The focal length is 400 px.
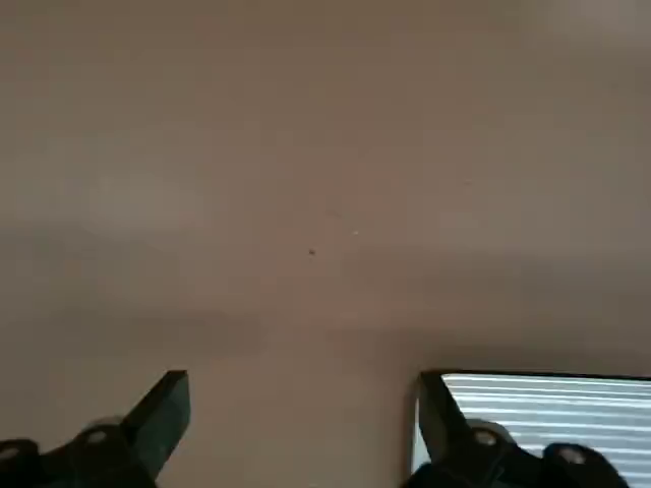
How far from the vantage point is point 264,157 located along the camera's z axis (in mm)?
318

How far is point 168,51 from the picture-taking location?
0.314 meters

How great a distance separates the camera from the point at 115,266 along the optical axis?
0.319m

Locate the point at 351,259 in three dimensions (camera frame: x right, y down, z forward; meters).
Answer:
(0.020, 0.008, 0.323)

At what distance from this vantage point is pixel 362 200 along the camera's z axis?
32.1cm

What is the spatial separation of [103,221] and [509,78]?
350mm

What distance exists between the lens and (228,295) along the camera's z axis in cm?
32.2

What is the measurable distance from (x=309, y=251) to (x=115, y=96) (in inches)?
7.88

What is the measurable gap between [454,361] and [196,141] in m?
0.277

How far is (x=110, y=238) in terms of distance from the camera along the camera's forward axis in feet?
1.045

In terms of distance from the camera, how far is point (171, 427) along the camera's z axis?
125 mm

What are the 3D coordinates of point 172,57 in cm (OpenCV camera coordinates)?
(-12.4, -15.4, 31.4)

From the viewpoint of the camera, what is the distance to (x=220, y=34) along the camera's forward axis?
314 millimetres

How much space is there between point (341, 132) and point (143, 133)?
159mm

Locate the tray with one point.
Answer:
(555,408)
